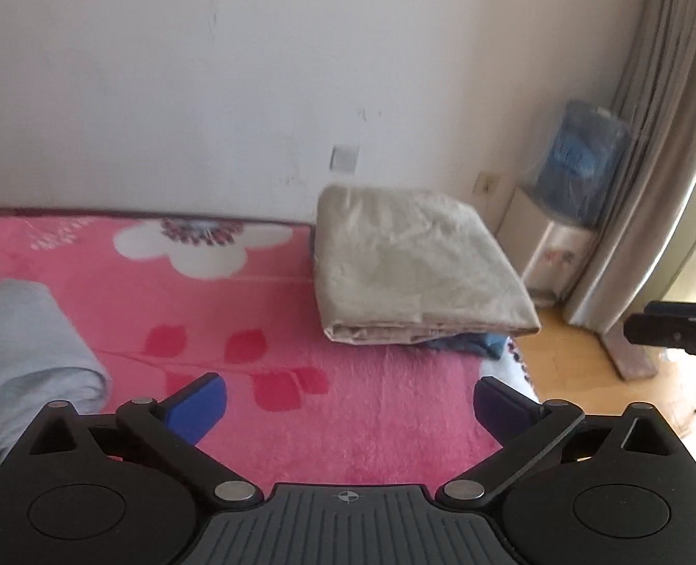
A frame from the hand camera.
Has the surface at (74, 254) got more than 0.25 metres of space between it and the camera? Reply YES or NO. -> YES
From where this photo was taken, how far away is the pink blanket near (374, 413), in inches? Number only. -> 13.7
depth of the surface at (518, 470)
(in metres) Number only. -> 0.066
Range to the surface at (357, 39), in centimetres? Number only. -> 93.3
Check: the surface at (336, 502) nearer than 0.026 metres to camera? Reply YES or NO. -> NO
